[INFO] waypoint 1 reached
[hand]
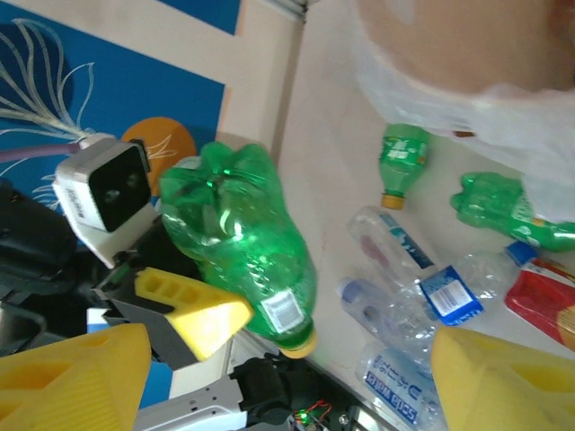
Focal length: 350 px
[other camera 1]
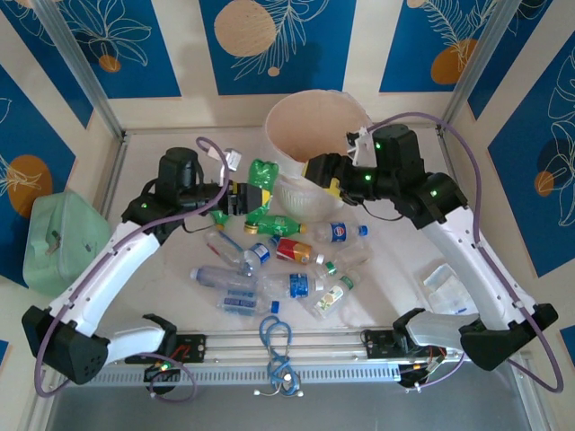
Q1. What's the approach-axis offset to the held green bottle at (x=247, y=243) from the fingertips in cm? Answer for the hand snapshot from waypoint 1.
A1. 7.4 centimetres

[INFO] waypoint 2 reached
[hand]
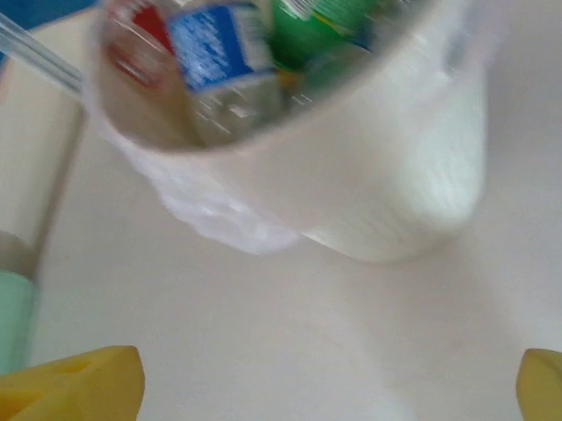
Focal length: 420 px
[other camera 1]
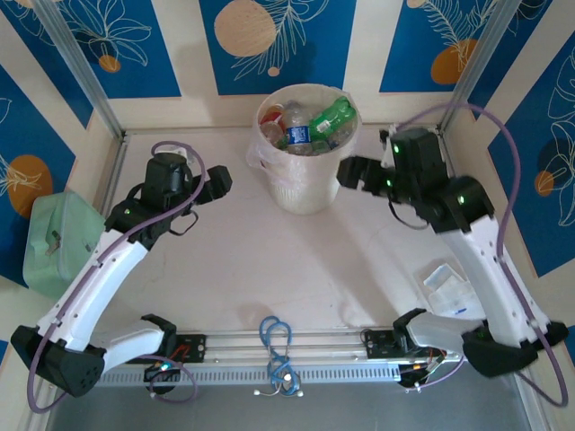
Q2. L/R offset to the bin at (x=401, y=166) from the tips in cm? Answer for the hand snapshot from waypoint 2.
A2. 4.3 centimetres right

